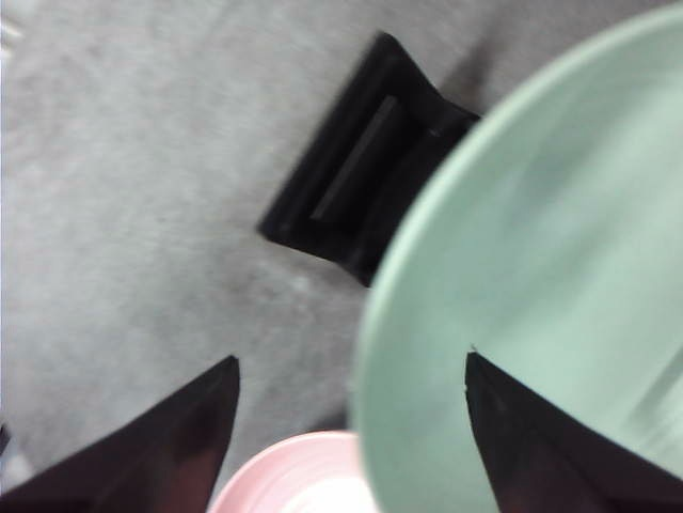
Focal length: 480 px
Checking: how far is the green plate located at 533,268 from my camera right now?
Around 16.0 centimeters.

what depth is the spot at pixel 406,254 at
Around 12.2 centimeters.

Has the spot at pixel 534,168 got more than 20 centimeters of space between it and the camera?
No.

How far back from the lens is the spot at pixel 158,186?
Around 40.3 centimeters.

In this picture, how far from the camera is the spot at pixel 335,440?
Around 26.9 centimeters.

closer to camera: the spot at pixel 347,440 or the spot at pixel 513,423?
The spot at pixel 513,423.

